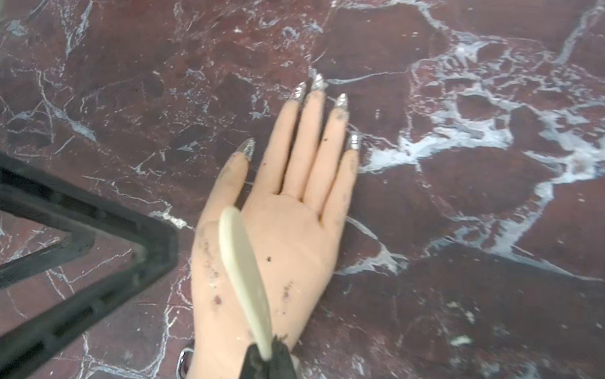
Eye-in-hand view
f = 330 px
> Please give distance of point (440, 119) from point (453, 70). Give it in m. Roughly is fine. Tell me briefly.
Around 0.04 metres.
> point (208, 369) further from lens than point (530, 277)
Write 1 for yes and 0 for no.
0
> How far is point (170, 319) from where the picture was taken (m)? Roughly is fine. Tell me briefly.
0.22 metres from the camera.
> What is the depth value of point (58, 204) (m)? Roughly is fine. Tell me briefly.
It's roughly 0.09 metres from the lens.
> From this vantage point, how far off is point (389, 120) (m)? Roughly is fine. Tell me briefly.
Depth: 0.25 metres.
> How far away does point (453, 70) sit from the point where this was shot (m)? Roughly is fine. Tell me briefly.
It's 0.26 metres away.
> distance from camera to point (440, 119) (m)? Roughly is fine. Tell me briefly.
It's roughly 0.25 metres from the lens.
